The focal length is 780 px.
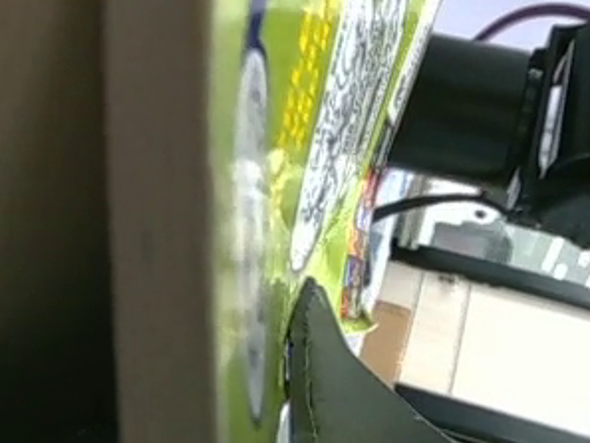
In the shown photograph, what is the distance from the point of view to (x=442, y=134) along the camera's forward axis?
325 millimetres

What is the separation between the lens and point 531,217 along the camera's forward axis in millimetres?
318

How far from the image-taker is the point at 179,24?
53 mm

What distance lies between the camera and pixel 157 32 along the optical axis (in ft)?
0.176

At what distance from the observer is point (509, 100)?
32.0cm

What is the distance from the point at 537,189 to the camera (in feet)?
1.012

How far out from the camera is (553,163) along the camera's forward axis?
0.301m

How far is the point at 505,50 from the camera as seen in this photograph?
337mm
